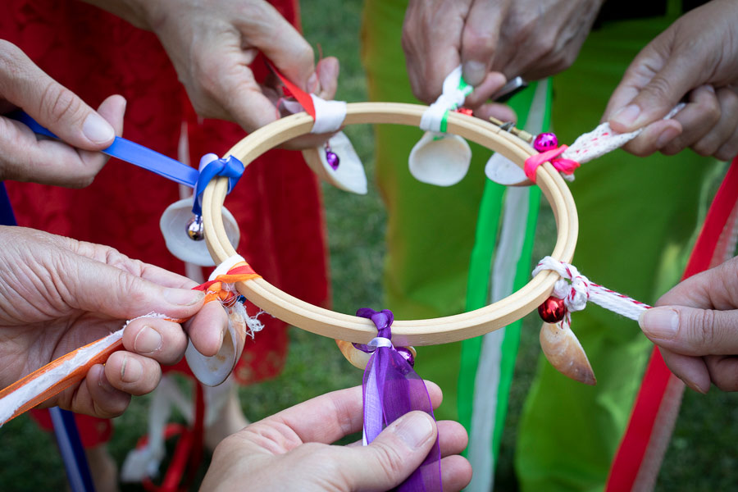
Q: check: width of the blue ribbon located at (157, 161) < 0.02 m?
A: yes
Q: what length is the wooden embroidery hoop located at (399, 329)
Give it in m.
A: That's around 0.18 m.
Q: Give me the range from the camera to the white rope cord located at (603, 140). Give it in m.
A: Roughly 0.49 m from the viewpoint.
